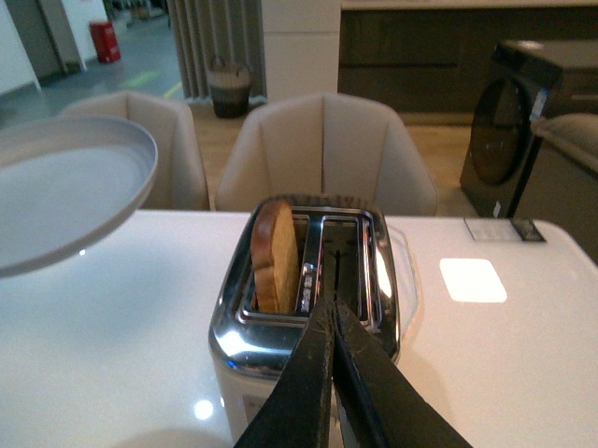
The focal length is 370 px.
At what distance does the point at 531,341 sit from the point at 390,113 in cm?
57.4

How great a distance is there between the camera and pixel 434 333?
0.519 m

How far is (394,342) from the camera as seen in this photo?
279 millimetres

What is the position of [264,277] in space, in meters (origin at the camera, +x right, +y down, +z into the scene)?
(-0.029, 0.042, 0.316)

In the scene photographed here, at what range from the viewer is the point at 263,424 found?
0.060 metres

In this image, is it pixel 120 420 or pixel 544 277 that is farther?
pixel 544 277

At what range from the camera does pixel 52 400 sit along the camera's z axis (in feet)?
1.461

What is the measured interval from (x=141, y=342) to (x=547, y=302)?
0.604 meters

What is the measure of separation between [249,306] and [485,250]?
52.4 cm

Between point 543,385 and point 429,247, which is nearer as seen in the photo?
point 543,385

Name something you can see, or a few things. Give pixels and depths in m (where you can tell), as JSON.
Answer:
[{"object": "bread", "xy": [273, 257], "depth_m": 0.315}, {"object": "dark washing machine", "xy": [509, 122]}]

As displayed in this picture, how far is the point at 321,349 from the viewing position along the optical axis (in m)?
0.078

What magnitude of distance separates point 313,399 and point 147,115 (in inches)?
38.97

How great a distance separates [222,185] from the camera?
0.824m

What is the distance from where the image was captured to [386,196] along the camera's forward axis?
88.3 cm

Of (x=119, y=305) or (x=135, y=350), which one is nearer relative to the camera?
(x=135, y=350)

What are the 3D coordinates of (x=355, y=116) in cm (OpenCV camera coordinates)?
(13.3, -26.6, 88.1)

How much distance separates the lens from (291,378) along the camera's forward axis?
0.229 feet
